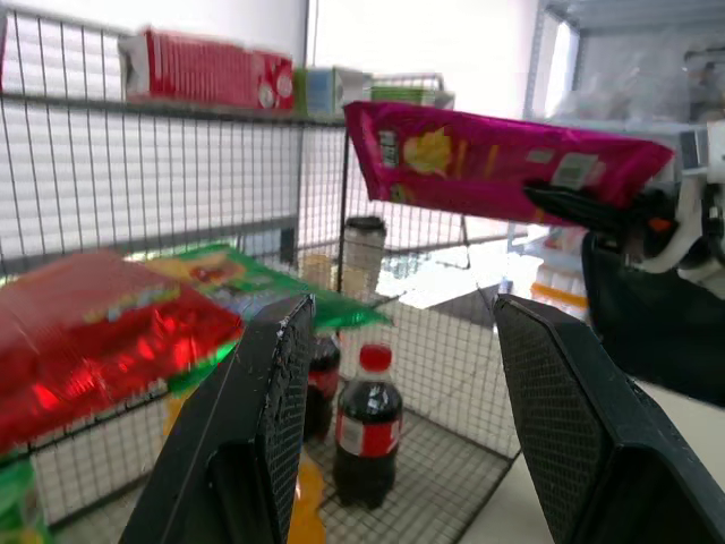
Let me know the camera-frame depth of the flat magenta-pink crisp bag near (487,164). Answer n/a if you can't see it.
About 34.9 cm.
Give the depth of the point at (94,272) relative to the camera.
About 24.0 cm.
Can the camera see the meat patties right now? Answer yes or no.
No.
